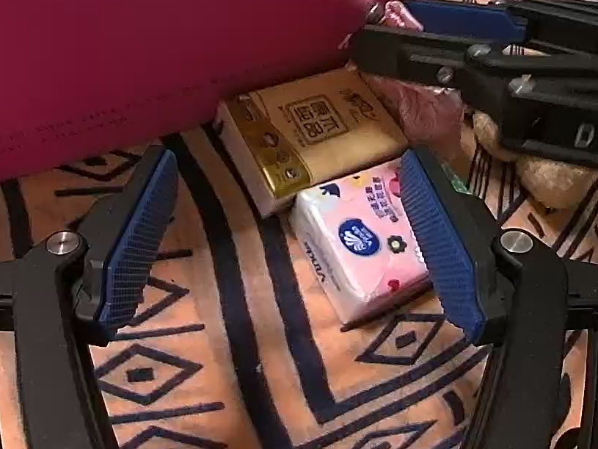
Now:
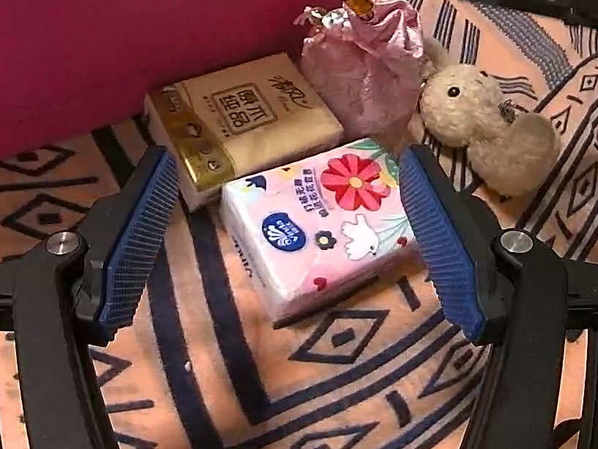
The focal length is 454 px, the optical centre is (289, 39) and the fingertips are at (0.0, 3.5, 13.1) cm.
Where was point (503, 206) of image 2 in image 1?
[548, 219]
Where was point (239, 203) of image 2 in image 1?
[314, 210]
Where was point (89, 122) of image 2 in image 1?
[159, 129]
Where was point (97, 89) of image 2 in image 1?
[173, 96]
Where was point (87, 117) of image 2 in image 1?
[159, 123]
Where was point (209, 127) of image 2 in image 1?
[285, 137]
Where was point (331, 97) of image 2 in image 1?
[395, 110]
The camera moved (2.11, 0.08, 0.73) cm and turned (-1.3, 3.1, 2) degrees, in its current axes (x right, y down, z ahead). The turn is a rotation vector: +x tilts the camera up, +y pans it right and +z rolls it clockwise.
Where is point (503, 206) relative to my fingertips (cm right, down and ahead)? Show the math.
Match in image 1: (548, 219)
Lens distortion: too large to triangulate
Estimated depth: about 20.3 cm
Right of the camera: about 11.0 cm
Down from the camera: about 8.6 cm
Offset = (right, down, depth) - fingertips = (11.0, 8.6, 20.3) - (0.0, 3.5, 13.1) = (11.0, 5.1, 7.2) cm
Would the fingertips close on that exact spot? no
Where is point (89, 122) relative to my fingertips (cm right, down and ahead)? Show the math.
Match in image 1: (159, 129)
Lens distortion: too large to triangulate
Estimated depth: about 18.0 cm
Right of the camera: about -8.7 cm
Down from the camera: about 3.6 cm
Offset = (right, down, depth) - fingertips = (-8.7, 3.6, 18.0) - (0.0, 3.5, 13.1) = (-8.7, 0.1, 4.9) cm
Would the fingertips close on that exact spot? no
